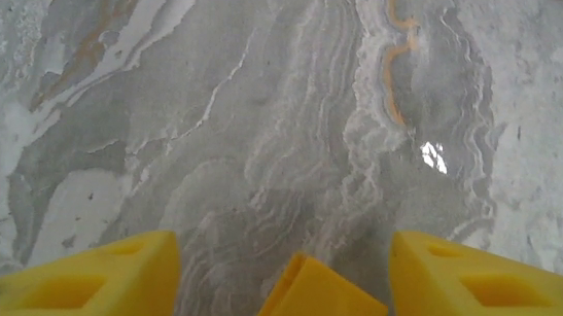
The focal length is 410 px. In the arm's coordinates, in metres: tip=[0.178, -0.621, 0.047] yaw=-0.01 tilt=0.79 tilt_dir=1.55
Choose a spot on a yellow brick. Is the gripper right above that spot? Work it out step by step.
Yellow brick: pixel (314, 306)
Where the gripper would land: (282, 251)
Gap right in the picture ~ 0.006 m
Gap up in the picture ~ -0.011 m
Picture right, in the arm's axes = (cos(yaw), sin(yaw)) = (cos(-0.01), sin(-0.01)) = (1.000, -0.010)
Picture up, in the arm's axes = (-sin(yaw), cos(yaw)) = (0.010, 1.000)
Move = gap right * picture right + gap up * picture up = 0.006 * (1.000, -0.010) + (-0.011) * (0.010, 1.000) = (0.006, -0.011) m
Target = tip + move = (0.178, -0.621) + (0.006, -0.011) = (0.184, -0.632) m
Distance to move = sqrt(0.006**2 + (-0.011)**2) = 0.013 m
Lined up (within 0.02 m)? 0.013 < 0.02, so yes
